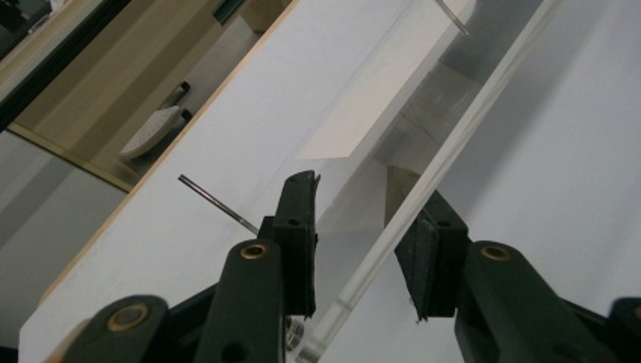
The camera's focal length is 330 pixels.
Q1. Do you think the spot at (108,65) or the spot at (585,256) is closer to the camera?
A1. spot at (585,256)

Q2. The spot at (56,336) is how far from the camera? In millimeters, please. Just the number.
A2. 356

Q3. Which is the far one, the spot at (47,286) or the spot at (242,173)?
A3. spot at (47,286)

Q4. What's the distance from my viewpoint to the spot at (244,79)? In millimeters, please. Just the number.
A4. 448

